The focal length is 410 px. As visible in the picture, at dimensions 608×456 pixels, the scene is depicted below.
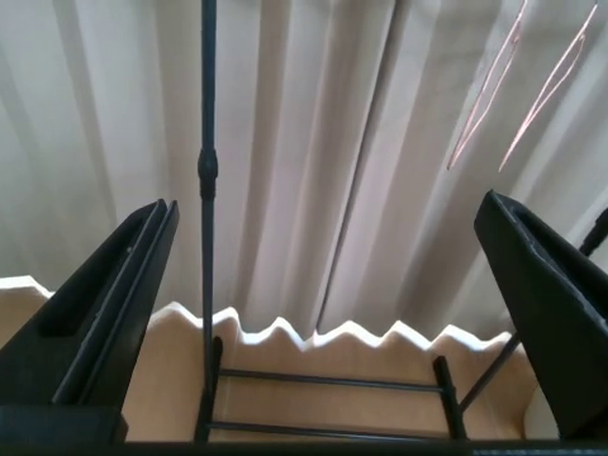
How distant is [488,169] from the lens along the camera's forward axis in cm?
104.2

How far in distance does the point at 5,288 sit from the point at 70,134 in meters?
0.785

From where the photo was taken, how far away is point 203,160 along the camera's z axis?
0.665m

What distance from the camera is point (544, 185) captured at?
3.540 ft

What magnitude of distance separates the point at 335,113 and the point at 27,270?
44.88 inches

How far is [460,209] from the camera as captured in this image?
3.727 feet

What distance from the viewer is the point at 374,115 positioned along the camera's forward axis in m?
0.903

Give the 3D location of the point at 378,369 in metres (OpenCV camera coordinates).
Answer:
(0.248, 0.471, 1.403)

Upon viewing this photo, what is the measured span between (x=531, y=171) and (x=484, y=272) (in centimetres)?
40.0

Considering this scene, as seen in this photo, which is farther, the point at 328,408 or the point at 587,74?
the point at 328,408

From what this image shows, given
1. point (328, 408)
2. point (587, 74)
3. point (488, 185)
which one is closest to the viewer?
point (587, 74)

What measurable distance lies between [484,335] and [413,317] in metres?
0.275

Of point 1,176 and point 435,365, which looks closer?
point 1,176

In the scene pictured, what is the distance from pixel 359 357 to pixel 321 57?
0.991 metres

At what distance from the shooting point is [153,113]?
0.940m

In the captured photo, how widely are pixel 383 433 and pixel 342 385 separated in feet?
0.600

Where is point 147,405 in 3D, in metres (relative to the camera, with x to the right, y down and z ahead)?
(-0.454, 0.516, 1.202)

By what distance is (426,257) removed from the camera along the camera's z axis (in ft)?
4.134

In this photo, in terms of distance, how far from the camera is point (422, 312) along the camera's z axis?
1.413 m

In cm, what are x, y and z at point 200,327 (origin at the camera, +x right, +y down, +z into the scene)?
(-35.4, 34.0, 143.0)

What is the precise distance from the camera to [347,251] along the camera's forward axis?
116.7 cm

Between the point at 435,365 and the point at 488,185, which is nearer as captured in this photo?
the point at 488,185

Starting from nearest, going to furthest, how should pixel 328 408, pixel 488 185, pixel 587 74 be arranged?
pixel 587 74 → pixel 488 185 → pixel 328 408
